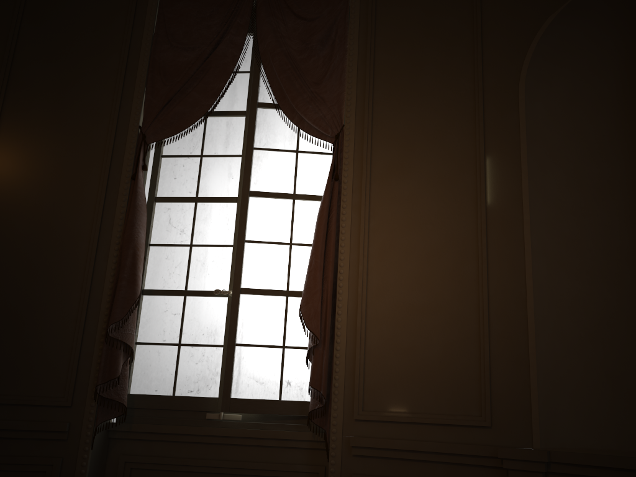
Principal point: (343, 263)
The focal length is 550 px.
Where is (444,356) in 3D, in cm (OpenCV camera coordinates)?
(50, 46, 275)

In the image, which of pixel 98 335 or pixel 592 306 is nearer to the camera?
pixel 592 306

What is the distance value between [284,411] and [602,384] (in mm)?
1669

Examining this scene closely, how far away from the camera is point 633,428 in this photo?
8.48 feet

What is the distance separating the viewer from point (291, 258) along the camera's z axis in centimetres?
337

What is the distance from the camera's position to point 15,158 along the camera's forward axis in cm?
328

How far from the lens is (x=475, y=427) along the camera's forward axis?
2.59 m

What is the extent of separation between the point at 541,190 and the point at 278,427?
6.34 feet

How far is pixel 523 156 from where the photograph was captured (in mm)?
2782

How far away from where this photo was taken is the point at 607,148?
9.67 ft

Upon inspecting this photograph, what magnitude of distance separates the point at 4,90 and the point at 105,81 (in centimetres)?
57

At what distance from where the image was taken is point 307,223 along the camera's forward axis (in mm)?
3427

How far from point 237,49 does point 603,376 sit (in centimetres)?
292

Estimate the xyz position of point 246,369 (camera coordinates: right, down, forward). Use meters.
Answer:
(-0.56, 0.61, 3.18)

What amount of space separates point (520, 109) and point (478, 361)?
51.6 inches

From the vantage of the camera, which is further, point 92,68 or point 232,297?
point 92,68

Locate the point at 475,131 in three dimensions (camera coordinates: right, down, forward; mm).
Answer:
(711, -715, 2968)

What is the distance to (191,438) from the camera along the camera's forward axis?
3.18m

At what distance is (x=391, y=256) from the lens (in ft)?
9.87

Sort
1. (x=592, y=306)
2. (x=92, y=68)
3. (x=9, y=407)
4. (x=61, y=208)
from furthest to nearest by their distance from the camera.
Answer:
(x=92, y=68), (x=61, y=208), (x=9, y=407), (x=592, y=306)

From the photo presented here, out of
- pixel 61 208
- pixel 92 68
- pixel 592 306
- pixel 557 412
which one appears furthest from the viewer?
pixel 92 68

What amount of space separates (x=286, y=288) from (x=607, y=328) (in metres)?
1.76

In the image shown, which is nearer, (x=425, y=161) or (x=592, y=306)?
(x=592, y=306)
